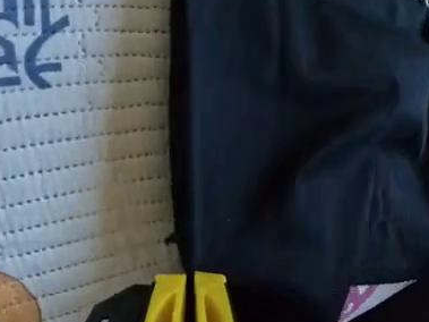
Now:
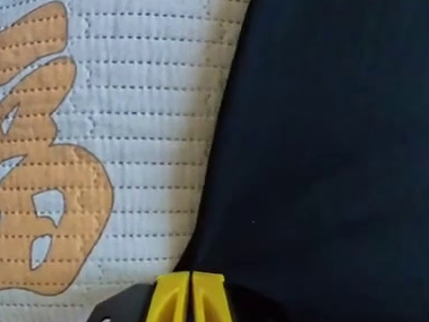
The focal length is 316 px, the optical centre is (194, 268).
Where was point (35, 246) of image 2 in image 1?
out of view
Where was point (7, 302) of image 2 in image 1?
out of view
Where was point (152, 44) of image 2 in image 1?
[39, 150]
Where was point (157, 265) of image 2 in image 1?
out of view
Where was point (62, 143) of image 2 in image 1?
out of view
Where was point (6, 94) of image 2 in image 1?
out of view
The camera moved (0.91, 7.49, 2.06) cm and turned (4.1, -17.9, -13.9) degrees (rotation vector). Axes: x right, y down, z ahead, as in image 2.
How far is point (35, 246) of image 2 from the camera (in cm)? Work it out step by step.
Match in image 1: out of view, so can't triangulate
Depth by eye ≈ 21.5 cm
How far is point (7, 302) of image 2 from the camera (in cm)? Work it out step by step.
Match in image 1: out of view, so can't triangulate
Depth by eye ≈ 22.4 cm
